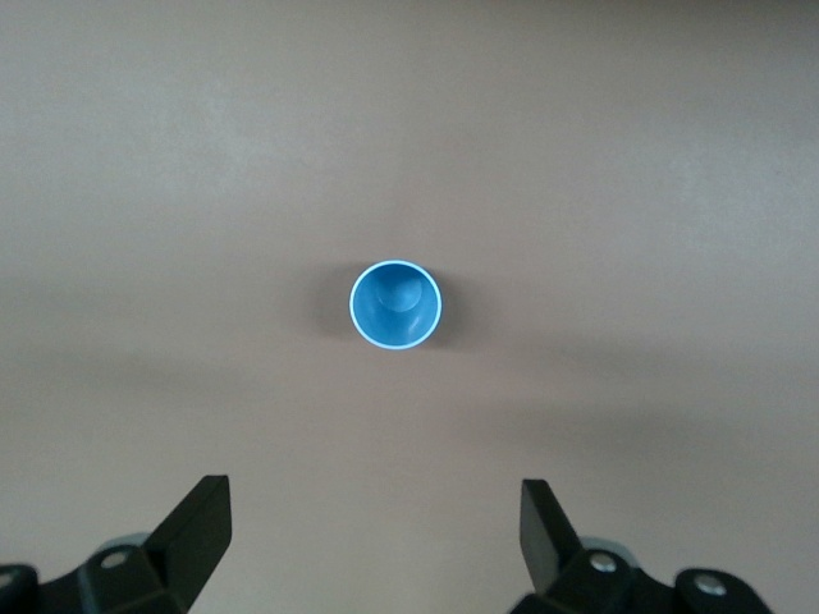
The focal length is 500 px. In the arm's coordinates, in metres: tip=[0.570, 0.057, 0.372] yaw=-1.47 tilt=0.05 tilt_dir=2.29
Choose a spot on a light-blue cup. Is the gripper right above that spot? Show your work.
Light-blue cup: pixel (397, 303)
Going straight down, the gripper lands at: (412, 318)
Gap right in the picture: about -0.017 m
Gap up in the picture: about 0.012 m
Picture right, in the arm's axes = (cos(yaw), sin(yaw)) = (cos(-1.47), sin(-1.47)) = (0.101, -0.995)
Picture up, in the arm's axes = (-sin(yaw), cos(yaw)) = (0.995, 0.101)
Move = gap right * picture right + gap up * picture up = -0.017 * (0.101, -0.995) + 0.012 * (0.995, 0.101) = (0.010, 0.018) m
New position = tip + move = (0.570, 0.057) + (0.010, 0.018) = (0.580, 0.075) m
Length of the move = sqrt(0.010^2 + 0.018^2) = 0.021 m
Lined up (within 0.02 m)? 0.021 >= 0.02, so no
